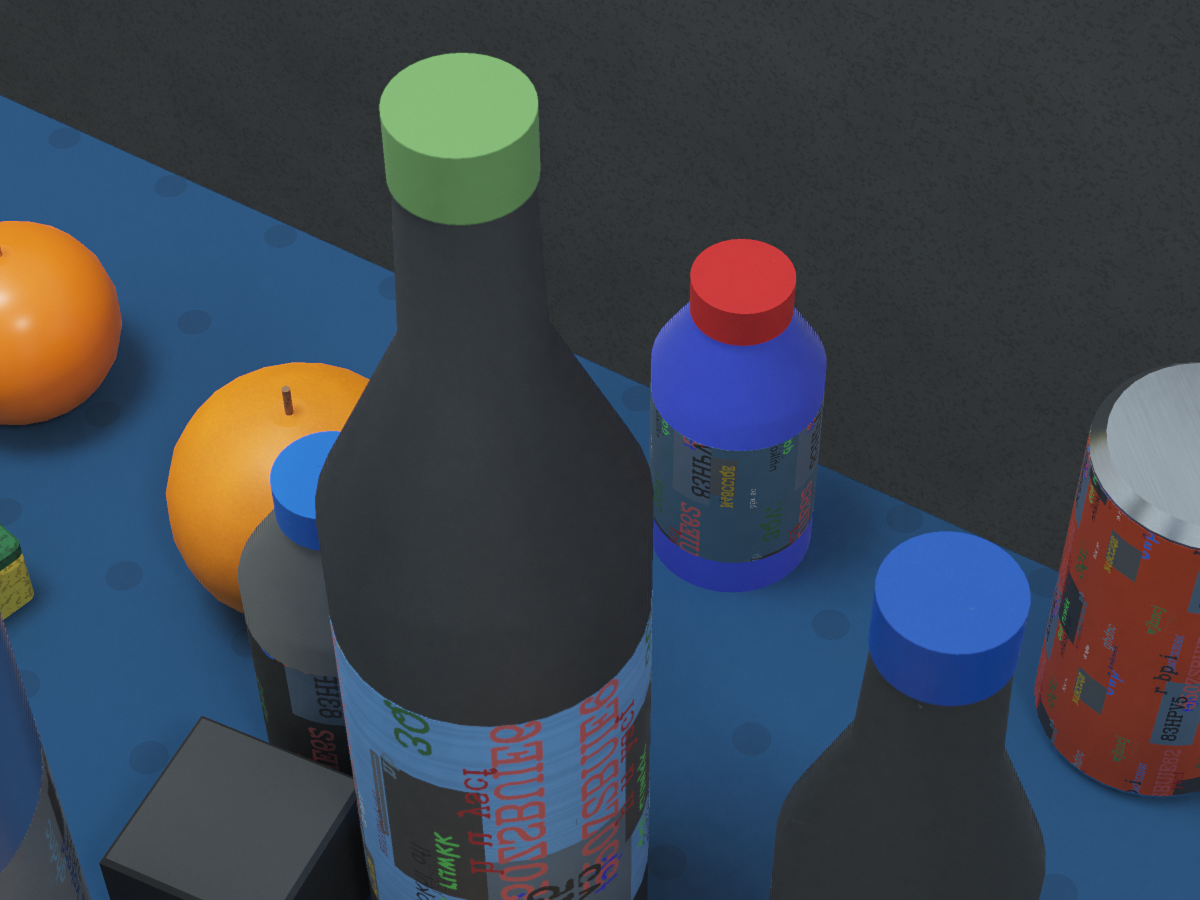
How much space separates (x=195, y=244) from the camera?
0.87m

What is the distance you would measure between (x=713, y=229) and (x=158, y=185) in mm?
344

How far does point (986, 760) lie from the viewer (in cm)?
50.0

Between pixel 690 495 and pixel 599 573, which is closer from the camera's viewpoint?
pixel 599 573

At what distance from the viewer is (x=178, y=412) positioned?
0.82 metres

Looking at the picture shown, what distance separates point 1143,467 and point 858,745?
0.548 ft

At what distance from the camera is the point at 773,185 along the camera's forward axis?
1118 mm

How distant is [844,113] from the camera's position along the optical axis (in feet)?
3.49

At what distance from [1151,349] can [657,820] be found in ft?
1.43

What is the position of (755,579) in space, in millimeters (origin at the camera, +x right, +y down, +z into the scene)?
(48, 40, 764)

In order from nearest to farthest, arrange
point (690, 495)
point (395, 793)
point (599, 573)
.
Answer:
1. point (599, 573)
2. point (395, 793)
3. point (690, 495)

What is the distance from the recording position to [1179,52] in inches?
37.15

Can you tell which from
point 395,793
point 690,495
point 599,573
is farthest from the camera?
point 690,495

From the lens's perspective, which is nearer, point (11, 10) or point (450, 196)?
point (450, 196)

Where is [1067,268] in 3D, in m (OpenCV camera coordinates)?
(0.200, -0.078, 1.052)

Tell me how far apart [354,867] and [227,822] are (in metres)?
0.04

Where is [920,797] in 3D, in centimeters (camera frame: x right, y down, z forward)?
(6.6, 7.1, 50.3)

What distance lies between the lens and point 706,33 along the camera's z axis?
3.530 ft

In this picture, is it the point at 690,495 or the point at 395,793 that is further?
the point at 690,495

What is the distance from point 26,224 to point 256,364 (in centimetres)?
9.0

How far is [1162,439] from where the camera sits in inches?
25.43

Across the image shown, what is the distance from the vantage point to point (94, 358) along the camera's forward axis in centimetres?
79.0

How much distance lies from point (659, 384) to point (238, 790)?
0.555ft
